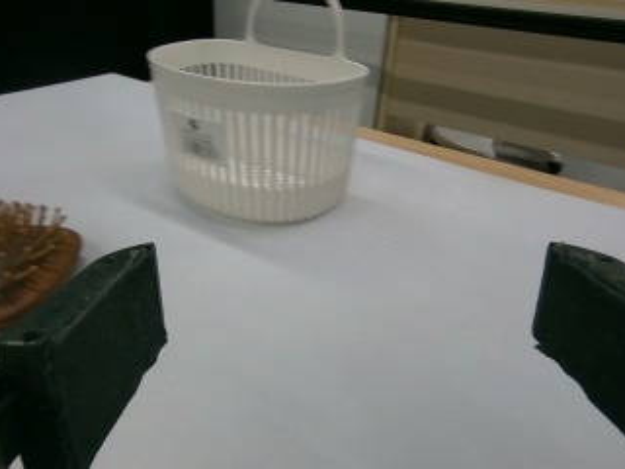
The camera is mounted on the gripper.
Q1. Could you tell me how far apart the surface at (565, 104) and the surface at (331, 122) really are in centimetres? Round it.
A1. 125

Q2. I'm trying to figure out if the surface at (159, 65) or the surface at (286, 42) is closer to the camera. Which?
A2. surface at (159, 65)

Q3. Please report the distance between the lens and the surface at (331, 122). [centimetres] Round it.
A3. 28

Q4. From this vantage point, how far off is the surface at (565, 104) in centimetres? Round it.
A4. 124

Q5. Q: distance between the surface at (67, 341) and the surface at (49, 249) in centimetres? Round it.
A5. 20

